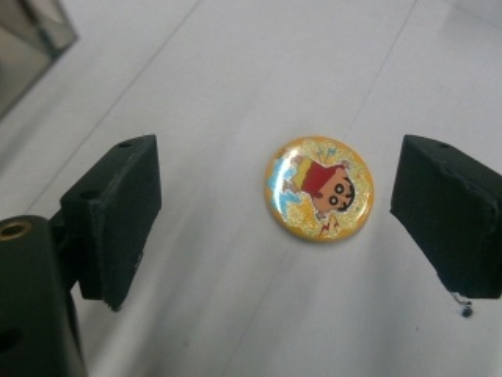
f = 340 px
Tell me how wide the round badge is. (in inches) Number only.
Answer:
1.7
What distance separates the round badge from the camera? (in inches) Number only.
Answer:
5.3
